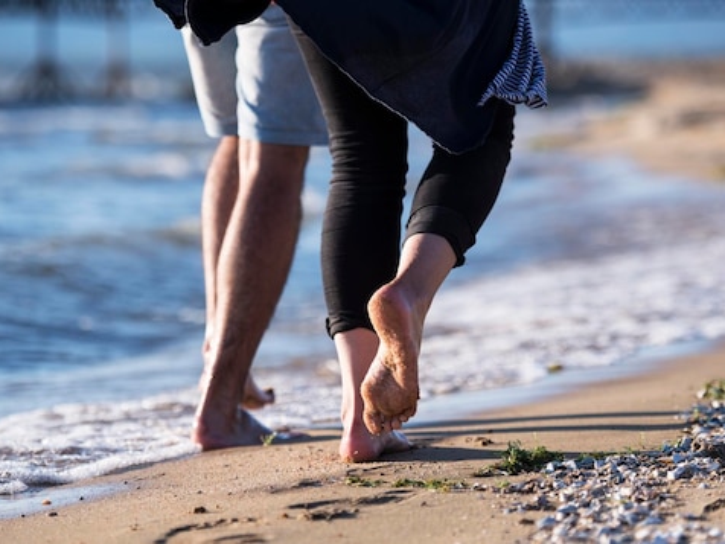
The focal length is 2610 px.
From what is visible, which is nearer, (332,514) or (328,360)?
(332,514)

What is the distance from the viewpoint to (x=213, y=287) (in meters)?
5.67

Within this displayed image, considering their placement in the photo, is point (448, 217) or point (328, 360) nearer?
point (448, 217)

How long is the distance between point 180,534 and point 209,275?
207cm

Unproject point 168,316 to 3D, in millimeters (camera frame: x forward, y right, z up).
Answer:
(10441, -776, -177)

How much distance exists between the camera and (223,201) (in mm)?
5721

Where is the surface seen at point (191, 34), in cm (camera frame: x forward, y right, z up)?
(534, -35, 49)

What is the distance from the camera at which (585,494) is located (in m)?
3.70

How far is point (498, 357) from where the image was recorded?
7.51 metres

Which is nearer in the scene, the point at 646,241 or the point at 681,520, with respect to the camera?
the point at 681,520

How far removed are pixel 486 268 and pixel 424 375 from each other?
5.53 metres

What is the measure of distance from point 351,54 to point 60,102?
64458mm

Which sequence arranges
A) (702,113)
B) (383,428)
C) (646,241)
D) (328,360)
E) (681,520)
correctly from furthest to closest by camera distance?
(702,113) > (646,241) > (328,360) > (383,428) > (681,520)

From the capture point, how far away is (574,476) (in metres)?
3.98

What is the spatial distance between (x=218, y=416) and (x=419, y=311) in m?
1.27

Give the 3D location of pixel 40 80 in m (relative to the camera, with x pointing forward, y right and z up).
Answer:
(69.96, -8.63, 5.14)

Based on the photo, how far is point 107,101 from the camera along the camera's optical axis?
235ft

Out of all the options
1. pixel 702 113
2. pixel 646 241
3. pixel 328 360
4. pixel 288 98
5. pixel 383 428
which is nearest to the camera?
pixel 383 428

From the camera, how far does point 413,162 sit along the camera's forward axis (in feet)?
91.5

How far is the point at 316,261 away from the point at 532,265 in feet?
3.77

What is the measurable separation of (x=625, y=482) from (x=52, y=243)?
9900mm

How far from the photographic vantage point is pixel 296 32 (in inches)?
174

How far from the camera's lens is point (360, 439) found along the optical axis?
452cm
